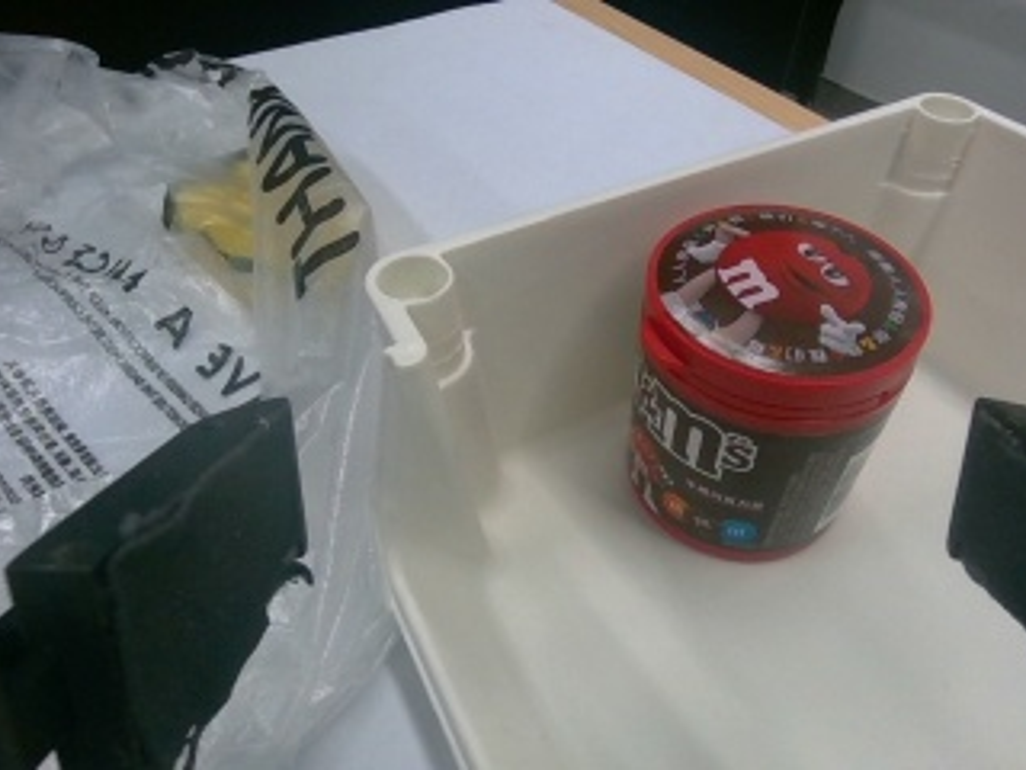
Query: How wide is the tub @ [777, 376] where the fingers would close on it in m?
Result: 0.056
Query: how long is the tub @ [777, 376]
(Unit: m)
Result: 0.089
